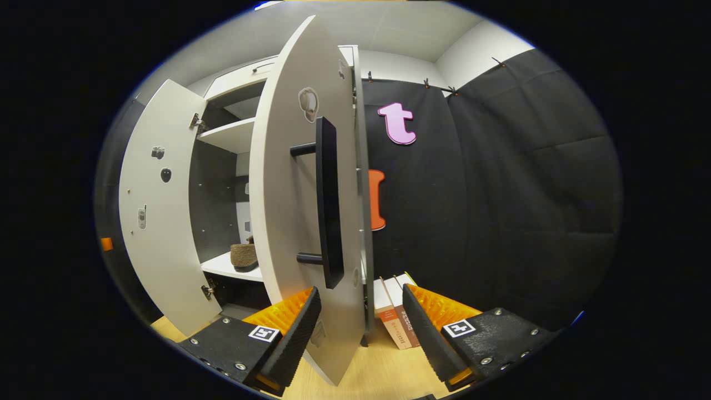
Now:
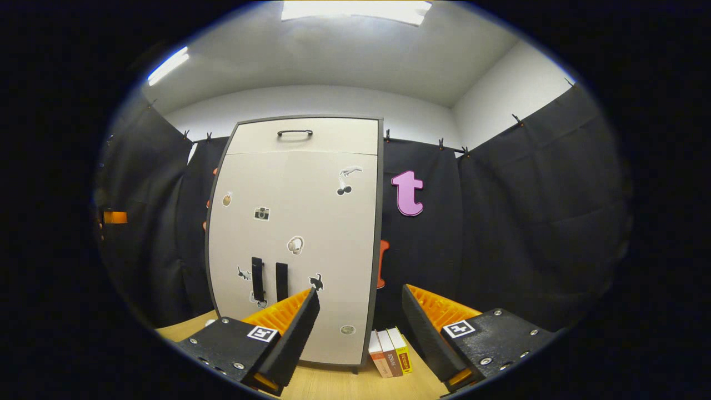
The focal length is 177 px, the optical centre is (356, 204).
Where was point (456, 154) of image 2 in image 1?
[444, 93]
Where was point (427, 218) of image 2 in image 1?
[422, 147]
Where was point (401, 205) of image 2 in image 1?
[392, 134]
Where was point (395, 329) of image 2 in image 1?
[405, 275]
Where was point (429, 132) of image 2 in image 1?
[414, 77]
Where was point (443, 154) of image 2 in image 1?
[430, 91]
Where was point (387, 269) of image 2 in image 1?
[387, 204]
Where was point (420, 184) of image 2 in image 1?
[409, 115]
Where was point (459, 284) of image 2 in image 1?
[467, 222]
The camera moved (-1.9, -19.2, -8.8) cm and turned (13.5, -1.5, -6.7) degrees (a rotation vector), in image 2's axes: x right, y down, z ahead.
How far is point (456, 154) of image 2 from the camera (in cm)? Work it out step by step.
In image 1: (444, 93)
Lens distortion: too large to triangulate
Depth ≈ 126.4 cm
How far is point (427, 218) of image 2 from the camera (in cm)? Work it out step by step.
In image 1: (422, 147)
Lens distortion: too large to triangulate
Depth ≈ 103.4 cm
